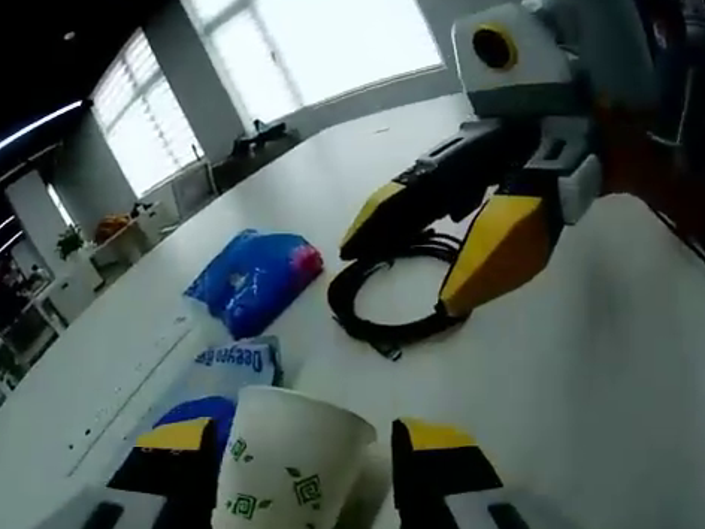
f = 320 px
estimated 3D distance, the surface at x=420, y=410 to the surface at x=333, y=469 (mm): 81
farther target (the surface at x=520, y=48, the surface at x=326, y=289): surface at x=326, y=289
Euclidean distance the surface at x=520, y=48 to the surface at x=272, y=112 (mm): 2609
